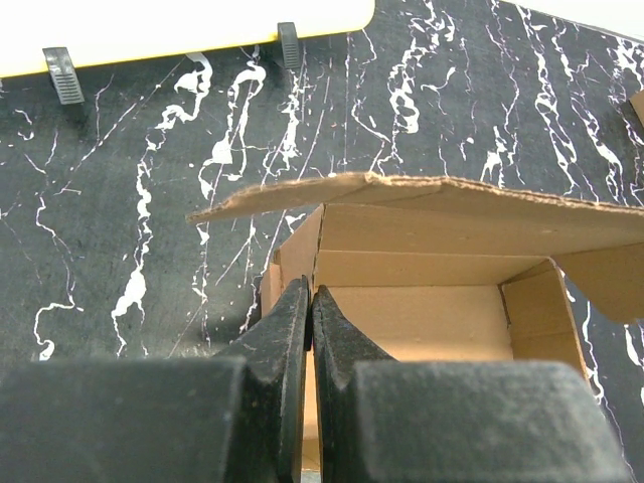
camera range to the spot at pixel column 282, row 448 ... 0.06 m.
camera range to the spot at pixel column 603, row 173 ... 0.37 m.
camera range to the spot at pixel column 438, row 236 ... 0.18 m.
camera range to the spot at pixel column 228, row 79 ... 0.29 m.
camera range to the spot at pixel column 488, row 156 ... 0.34 m.
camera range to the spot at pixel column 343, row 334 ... 0.09 m.
